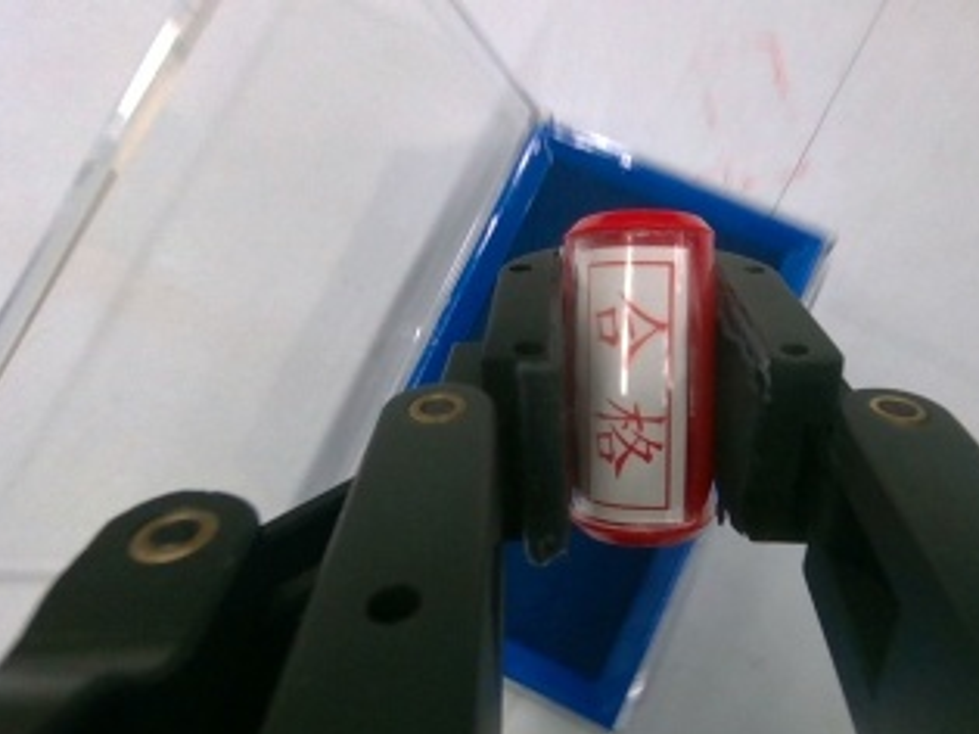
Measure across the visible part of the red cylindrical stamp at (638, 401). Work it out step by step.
True span ~ 4.9 cm
Endpoints: (638, 213), (638, 545)
Apparent span = 545 - 213 = 332 px
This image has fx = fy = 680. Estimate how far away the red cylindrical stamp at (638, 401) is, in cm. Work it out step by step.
Depth = focal length * true span / apparent span = 680 * 4.9 / 332 = 10.0 cm
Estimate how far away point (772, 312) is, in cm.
9.3
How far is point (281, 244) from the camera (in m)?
0.20
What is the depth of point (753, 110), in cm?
19.4
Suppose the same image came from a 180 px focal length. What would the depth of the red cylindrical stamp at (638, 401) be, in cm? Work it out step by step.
Depth = focal length * true span / apparent span = 180 * 4.9 / 332 = 2.7 cm
